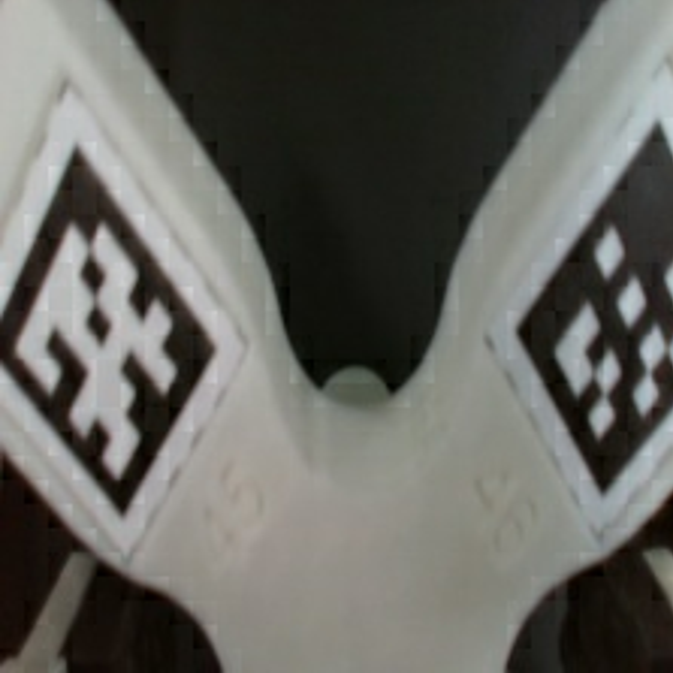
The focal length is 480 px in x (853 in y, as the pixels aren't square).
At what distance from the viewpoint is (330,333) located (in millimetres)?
113

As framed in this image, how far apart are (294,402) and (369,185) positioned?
59 mm

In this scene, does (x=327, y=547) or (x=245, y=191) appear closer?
(x=327, y=547)

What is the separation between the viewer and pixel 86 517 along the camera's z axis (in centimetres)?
6.2

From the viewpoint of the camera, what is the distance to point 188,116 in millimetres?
117

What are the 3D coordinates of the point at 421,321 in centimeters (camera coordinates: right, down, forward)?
(2.0, -0.2, 11.2)

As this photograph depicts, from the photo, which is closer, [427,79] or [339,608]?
[339,608]

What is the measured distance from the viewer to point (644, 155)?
5.2 cm

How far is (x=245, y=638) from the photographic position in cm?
6.7

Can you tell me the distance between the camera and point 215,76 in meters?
0.118

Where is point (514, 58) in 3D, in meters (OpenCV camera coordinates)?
(0.044, -0.039, 0.117)

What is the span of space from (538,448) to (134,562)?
5.3 centimetres

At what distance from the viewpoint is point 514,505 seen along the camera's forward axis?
6.2 centimetres

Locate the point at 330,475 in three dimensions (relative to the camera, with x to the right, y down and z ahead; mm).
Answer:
(-1, 10, 62)

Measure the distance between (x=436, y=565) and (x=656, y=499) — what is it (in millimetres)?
29

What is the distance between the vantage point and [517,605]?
66 millimetres

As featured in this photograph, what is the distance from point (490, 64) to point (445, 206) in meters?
0.023

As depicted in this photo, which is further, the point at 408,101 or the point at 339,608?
the point at 408,101

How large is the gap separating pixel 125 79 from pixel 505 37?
0.311ft

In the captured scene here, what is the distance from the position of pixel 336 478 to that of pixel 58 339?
3.5 cm

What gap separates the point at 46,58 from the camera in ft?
0.163
